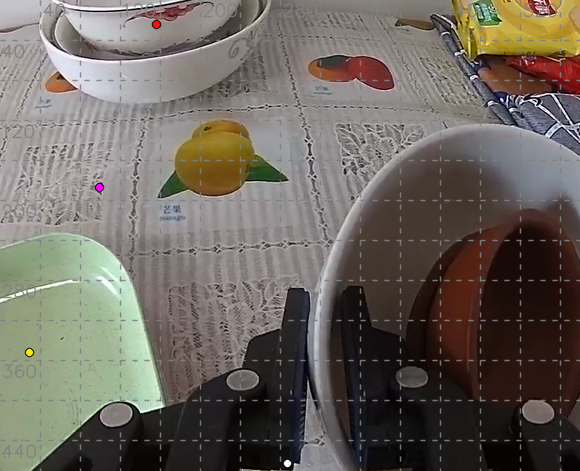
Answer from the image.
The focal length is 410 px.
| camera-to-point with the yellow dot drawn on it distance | 18.7 centimeters |
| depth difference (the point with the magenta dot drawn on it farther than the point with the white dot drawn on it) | 18.9 centimeters |
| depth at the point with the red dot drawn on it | 23.6 centimeters |
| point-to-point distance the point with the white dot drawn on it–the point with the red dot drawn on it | 26.1 centimeters |
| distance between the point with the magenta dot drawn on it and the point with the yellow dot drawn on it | 12.2 centimeters |
